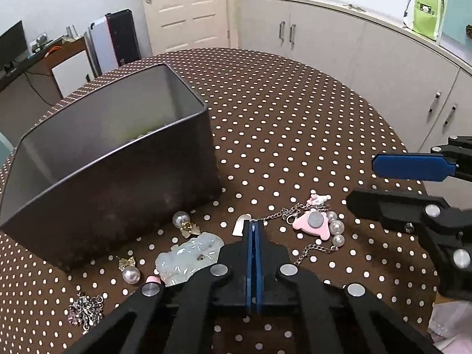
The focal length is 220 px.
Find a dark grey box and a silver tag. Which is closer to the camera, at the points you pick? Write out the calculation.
Dark grey box: at (107, 169), depth ≈ 8.3 cm
Silver tag: at (235, 230), depth ≈ 13.2 cm
Depths: 8.3 < 13.2
Closer to the camera: dark grey box
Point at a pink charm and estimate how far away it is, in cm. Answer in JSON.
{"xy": [314, 222], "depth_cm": 13.1}
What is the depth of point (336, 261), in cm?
11.7
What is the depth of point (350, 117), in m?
0.210
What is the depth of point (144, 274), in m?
0.110
